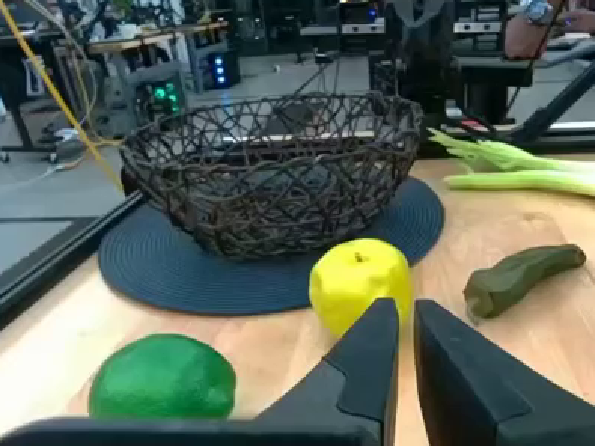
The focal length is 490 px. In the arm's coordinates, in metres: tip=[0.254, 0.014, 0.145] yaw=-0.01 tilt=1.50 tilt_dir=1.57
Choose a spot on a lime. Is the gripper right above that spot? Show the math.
Lime: pixel (161, 381)
Where the gripper would land: below the image
Error right in the image ≈ -0.117 m
Error up in the image ≈ 0.102 m
Image right, in the arm's axes = (cos(yaw), sin(yaw)) = (cos(-0.01), sin(-0.01)) = (1.000, -0.010)
Image up, in the arm's axes = (-sin(yaw), cos(yaw)) = (0.010, 1.000)
Move = error right * image right + error up * image up = -0.117 * (1.000, -0.010) + 0.102 * (0.010, 1.000) = (-0.116, 0.103) m
Goal = tip + move = (0.254, 0.014) + (-0.116, 0.103) = (0.138, 0.117) m
Length of the move = sqrt((-0.116)^2 + 0.103^2) = 0.155 m
Lined up (within 0.02 m)? 0.155 >= 0.02, so no
